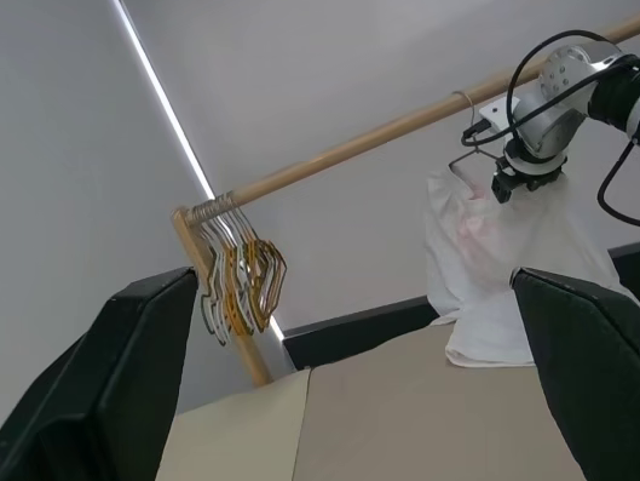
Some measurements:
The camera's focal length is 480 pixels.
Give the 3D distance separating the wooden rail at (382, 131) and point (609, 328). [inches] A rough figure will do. Best guess: 26 in.
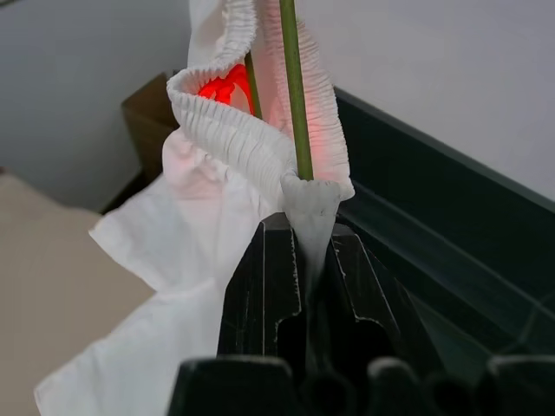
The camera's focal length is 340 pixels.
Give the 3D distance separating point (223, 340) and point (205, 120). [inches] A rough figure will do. Best guess: 3 in.
